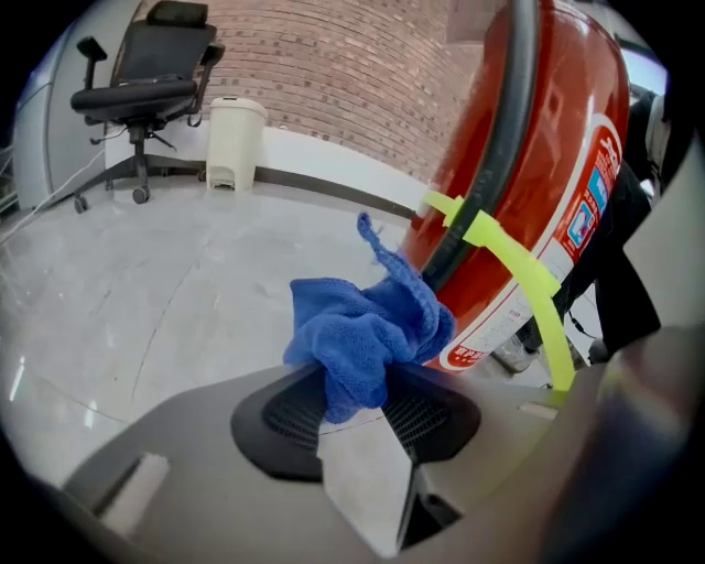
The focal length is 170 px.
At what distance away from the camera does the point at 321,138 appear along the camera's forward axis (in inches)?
34.12

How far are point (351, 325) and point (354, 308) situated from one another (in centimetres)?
1.3

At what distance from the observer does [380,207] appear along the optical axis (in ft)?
4.088

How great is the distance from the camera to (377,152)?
1.012 m

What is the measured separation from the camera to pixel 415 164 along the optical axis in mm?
1133

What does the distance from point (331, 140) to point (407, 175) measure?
0.644m

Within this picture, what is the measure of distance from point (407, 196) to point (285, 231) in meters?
1.191

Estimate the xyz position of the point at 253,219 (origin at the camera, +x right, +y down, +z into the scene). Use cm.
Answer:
(-29.0, -17.9, 44.1)

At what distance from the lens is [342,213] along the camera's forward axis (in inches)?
30.89

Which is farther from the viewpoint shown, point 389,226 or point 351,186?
point 351,186

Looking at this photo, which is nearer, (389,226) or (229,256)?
(229,256)

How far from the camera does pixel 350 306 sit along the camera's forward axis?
3.83 inches

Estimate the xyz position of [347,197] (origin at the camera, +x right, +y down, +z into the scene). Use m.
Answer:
(-0.024, -0.590, 1.128)

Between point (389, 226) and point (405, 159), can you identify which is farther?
point (405, 159)

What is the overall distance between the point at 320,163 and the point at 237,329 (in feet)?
3.681

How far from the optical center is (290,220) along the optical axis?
0.511 meters

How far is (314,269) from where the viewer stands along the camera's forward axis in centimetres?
34.4
